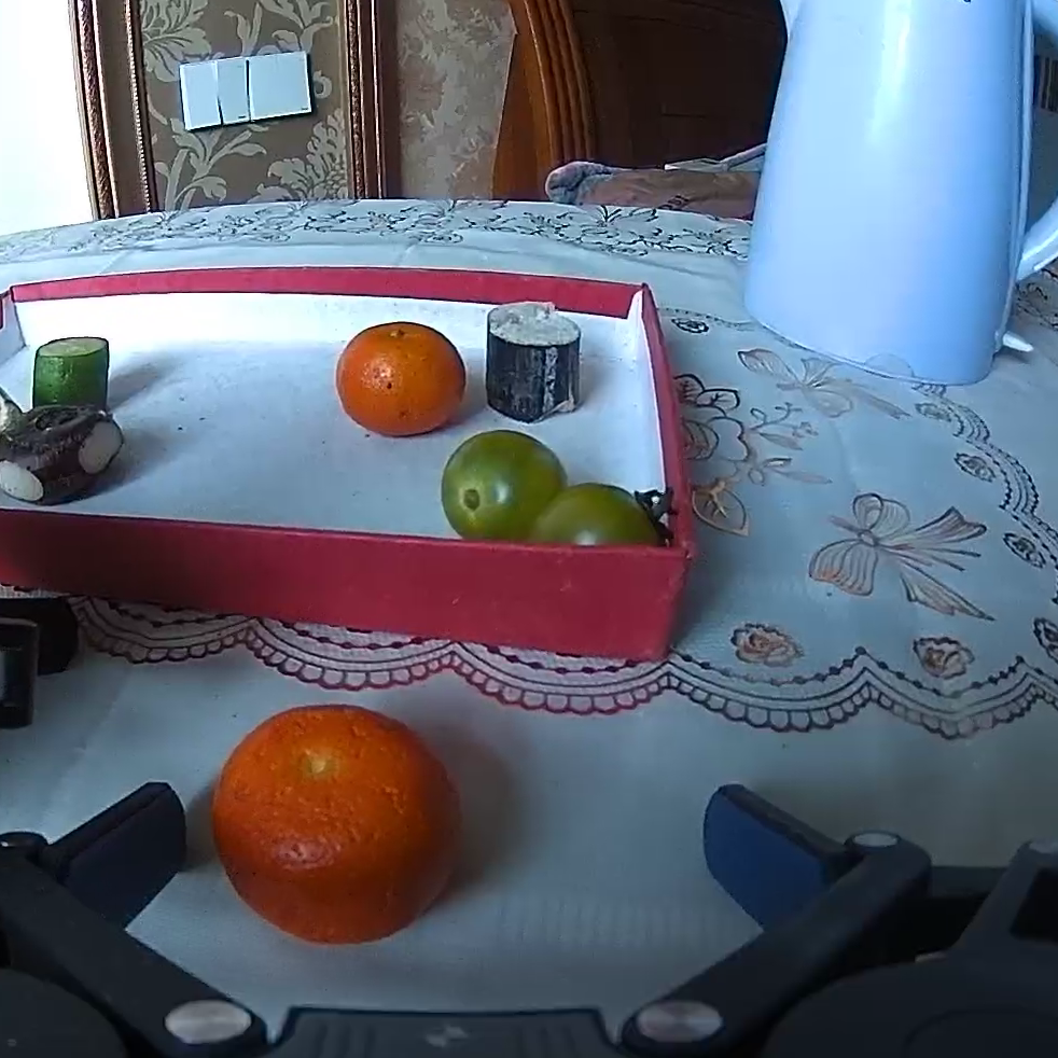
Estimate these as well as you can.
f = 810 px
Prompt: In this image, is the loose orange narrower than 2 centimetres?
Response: nope

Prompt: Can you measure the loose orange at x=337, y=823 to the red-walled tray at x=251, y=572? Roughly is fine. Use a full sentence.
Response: The straight-line distance between the loose orange and the red-walled tray is 8 centimetres.

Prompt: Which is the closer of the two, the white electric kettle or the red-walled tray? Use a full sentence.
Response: Of the red-walled tray and the white electric kettle, the one nearer the lens is the red-walled tray.

